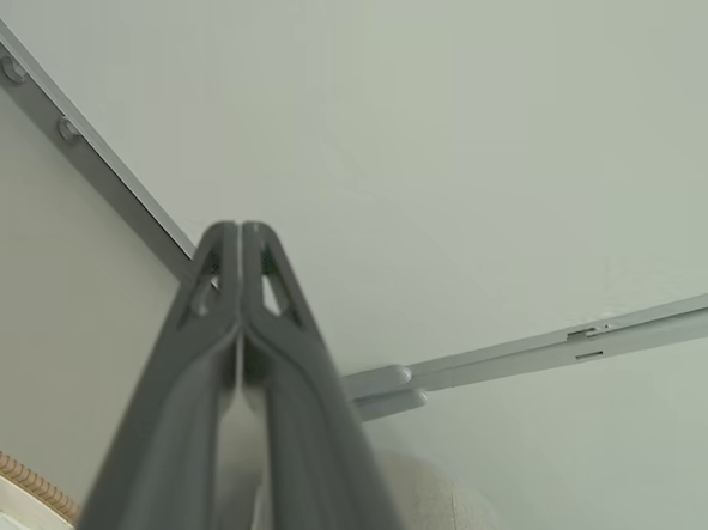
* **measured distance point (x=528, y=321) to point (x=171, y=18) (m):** 0.609
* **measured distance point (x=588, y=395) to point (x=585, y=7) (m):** 0.616
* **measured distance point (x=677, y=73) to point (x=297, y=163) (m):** 0.376
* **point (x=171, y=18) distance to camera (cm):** 54.2
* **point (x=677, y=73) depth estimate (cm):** 60.6
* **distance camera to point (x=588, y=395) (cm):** 98.2
